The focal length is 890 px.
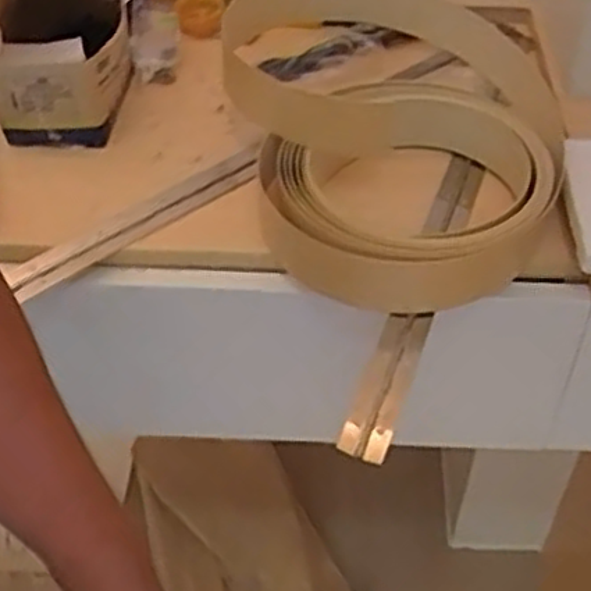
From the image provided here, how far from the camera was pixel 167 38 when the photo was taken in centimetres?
85.1

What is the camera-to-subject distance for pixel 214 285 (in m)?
0.683

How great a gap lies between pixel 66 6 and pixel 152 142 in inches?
5.52

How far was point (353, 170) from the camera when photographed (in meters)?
0.750

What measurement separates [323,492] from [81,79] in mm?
1010

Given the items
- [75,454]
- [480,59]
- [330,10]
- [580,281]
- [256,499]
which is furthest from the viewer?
[256,499]

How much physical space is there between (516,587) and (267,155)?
992mm

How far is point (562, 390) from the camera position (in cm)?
73.7

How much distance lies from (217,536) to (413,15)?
79.3 centimetres

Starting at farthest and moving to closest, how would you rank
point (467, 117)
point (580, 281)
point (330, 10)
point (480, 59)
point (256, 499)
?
point (256, 499), point (330, 10), point (480, 59), point (467, 117), point (580, 281)

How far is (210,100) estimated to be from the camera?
2.673 feet

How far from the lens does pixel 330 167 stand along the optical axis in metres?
0.748

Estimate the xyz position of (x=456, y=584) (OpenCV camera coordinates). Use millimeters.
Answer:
(265, 474, 1454)

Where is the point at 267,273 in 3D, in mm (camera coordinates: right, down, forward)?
(-21, -17, 679)

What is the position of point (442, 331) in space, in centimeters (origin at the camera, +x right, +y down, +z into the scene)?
(12.0, 2.9, 72.3)

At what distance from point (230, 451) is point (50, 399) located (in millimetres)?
957

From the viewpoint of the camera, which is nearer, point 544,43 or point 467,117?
point 467,117

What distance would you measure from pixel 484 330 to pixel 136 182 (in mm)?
314

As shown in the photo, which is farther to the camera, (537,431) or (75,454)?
(537,431)

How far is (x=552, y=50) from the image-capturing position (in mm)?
865

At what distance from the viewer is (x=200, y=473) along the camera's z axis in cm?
136.6

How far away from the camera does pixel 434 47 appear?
2.844 feet

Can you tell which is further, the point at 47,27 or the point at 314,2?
the point at 314,2
